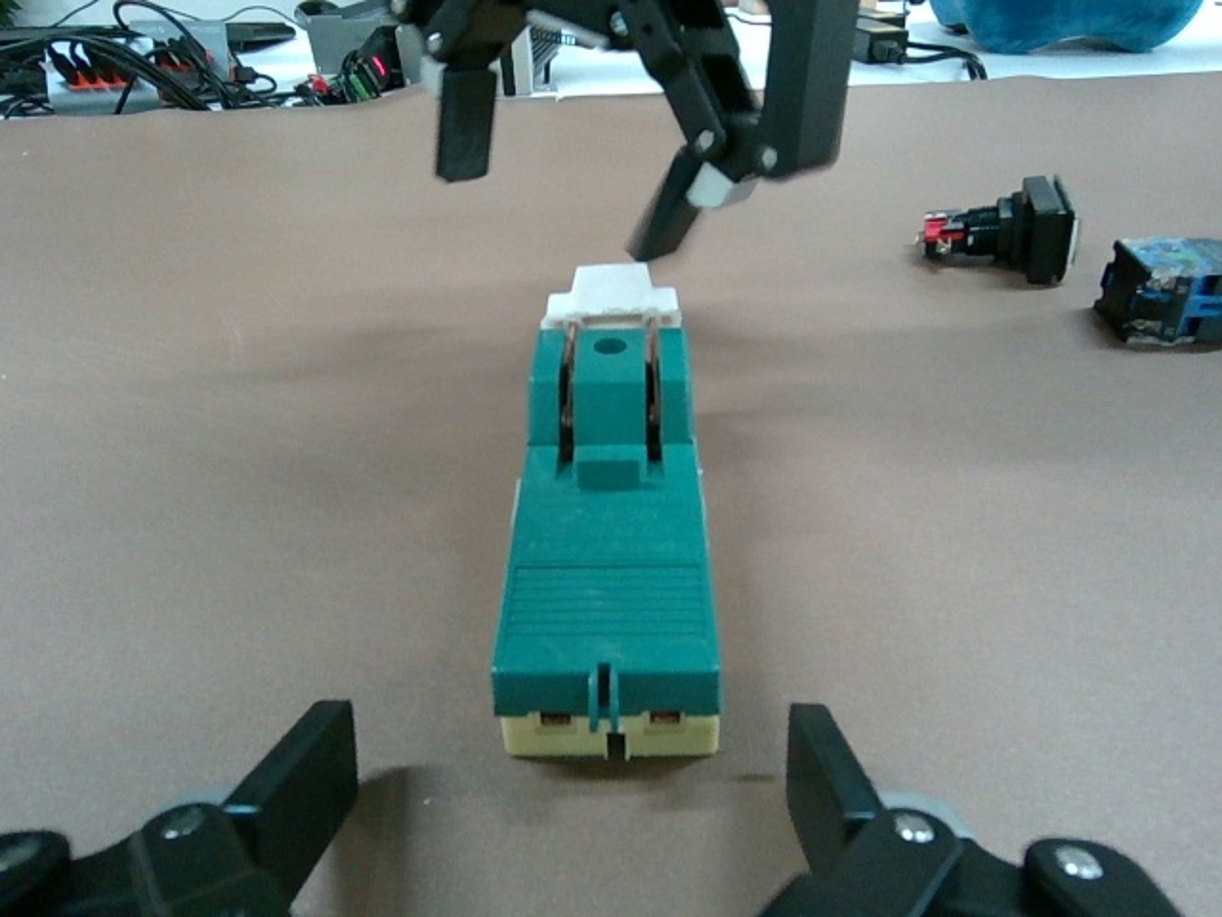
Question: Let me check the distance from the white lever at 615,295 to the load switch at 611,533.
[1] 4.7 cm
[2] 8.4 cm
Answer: 2

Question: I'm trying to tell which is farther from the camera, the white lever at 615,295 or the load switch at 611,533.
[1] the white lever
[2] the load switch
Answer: 1

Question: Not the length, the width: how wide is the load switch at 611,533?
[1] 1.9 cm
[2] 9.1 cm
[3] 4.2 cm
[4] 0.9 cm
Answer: 3

